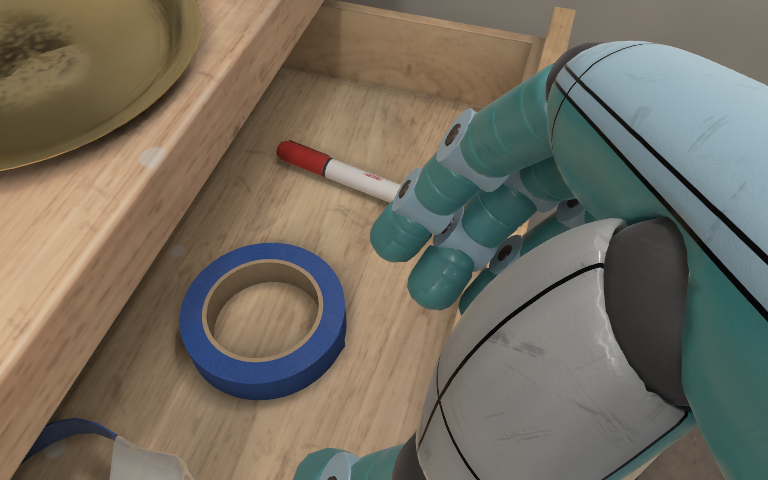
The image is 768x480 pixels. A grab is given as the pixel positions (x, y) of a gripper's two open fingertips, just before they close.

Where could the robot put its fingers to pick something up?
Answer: [[293, 324], [306, 236]]

